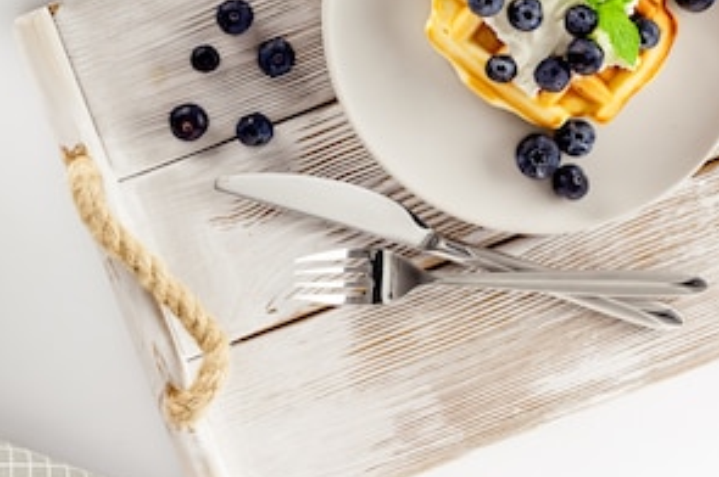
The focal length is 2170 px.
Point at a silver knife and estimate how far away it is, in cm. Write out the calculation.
Pixel: (415, 232)
Edge pixels: (220, 178), (678, 320)
Size in pixels = √((678 − 220)² + (320 − 178)²) = 480 px
True size ≈ 23.3 cm
Distance = focal length × true size ÷ size in pixels = 2170 × 23.3 ÷ 480 = 105.3 cm
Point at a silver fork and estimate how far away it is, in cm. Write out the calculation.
Pixel: (405, 278)
Edge pixels: (293, 278), (703, 288)
Size in pixels = √((703 − 293)² + (288 − 278)²) = 410 px
True size ≈ 20.0 cm
Distance = focal length × true size ÷ size in pixels = 2170 × 20.0 ÷ 410 = 105.9 cm
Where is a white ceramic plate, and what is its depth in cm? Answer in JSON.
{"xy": [452, 110], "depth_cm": 102.5}
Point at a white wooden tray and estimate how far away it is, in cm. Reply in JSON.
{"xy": [464, 349], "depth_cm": 107.1}
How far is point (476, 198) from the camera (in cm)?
102.2
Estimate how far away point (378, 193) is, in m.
1.058
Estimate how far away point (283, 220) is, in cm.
106.6
